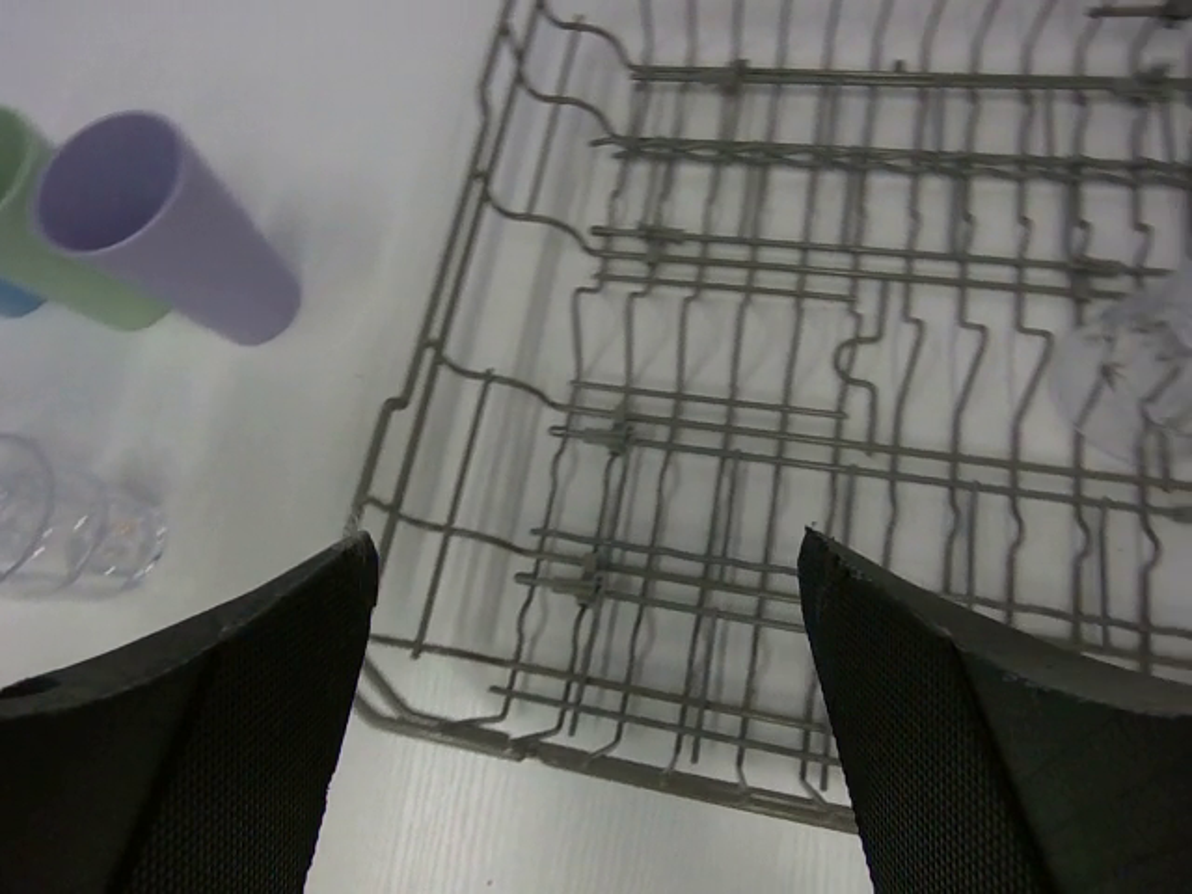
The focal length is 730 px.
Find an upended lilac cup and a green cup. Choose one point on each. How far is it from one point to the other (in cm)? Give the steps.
Upended lilac cup: pixel (131, 203), depth: about 40.9 cm
Green cup: pixel (30, 265), depth: about 40.1 cm
Offset across the image: about 6.3 cm
Depth offset = 40.9 - 40.1 = 0.8 cm
Straight-line distance = sqrt(offset across the image^2 + depth offset^2) = sqrt(6.3^2 + 0.8^2) = 6.4 cm
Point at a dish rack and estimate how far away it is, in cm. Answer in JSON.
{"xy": [775, 252], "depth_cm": 42.3}
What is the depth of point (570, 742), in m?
0.358
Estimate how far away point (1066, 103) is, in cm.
42.1
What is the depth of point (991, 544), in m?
0.353
